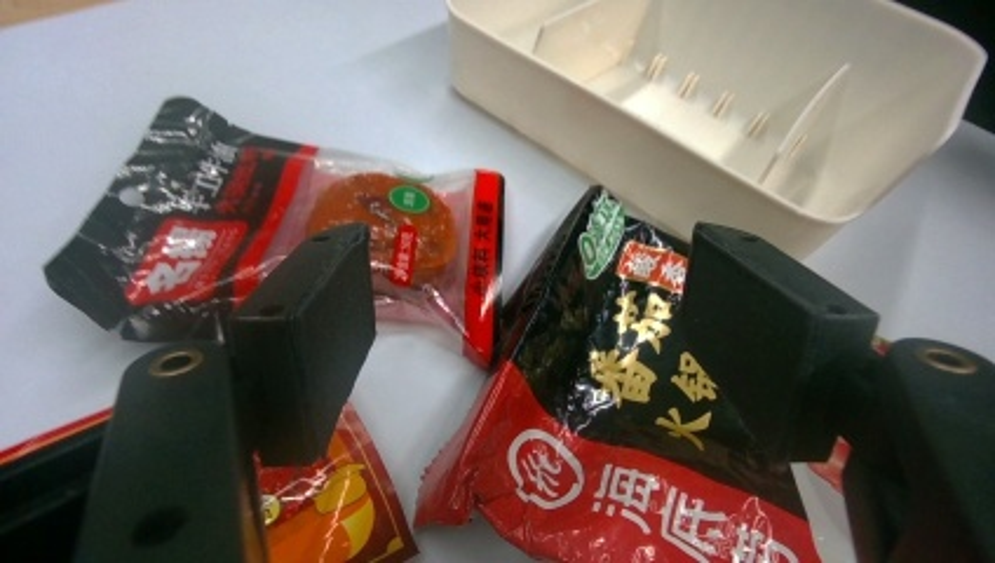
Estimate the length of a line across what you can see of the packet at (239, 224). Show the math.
Real size ≈ 15.5 cm
Edge pixels: (89, 214), (501, 244)
Apparent size = sqrt((501 - 89)^2 + (244 - 214)^2) = 413 px
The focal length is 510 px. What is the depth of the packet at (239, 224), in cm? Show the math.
Distance from the camera = focal length * real size / apparent size = 510 * 15.5 / 413 = 19.1 cm
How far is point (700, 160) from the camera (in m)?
0.214
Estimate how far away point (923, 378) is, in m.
0.065
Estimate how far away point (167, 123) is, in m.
0.216
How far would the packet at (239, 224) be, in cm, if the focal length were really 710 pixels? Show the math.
Distance from the camera = focal length * real size / apparent size = 710 * 15.5 / 413 = 26.6 cm
